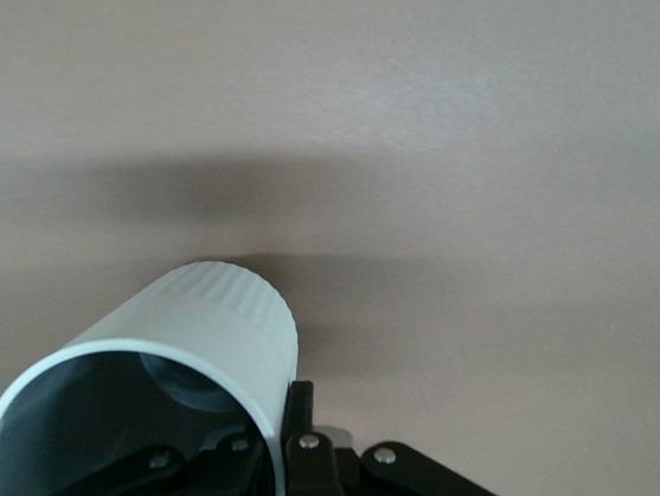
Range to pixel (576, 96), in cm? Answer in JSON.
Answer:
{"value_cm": 21.0}
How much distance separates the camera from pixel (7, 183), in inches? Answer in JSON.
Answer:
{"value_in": 8.4}
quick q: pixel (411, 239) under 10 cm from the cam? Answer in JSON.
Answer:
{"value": false}
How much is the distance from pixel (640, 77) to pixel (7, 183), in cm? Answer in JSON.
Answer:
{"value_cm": 30.0}
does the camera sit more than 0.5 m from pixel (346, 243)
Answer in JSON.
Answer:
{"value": false}
